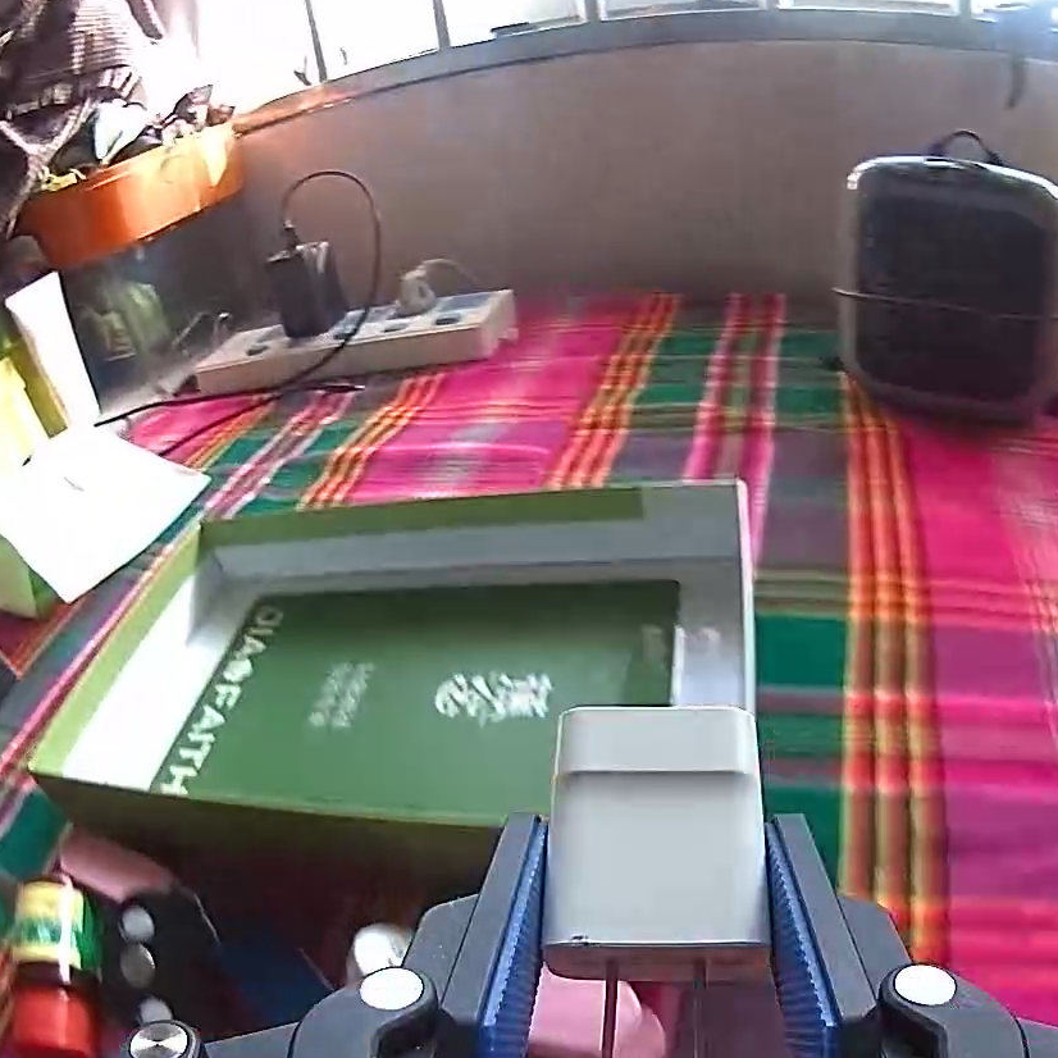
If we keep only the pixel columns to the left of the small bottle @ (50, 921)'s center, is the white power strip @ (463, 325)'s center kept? no
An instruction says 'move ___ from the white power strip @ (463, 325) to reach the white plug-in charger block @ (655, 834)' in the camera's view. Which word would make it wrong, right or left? left
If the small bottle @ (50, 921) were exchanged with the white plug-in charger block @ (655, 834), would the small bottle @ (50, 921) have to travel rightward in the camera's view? yes
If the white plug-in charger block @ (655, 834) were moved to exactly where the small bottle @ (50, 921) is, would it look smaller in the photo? yes
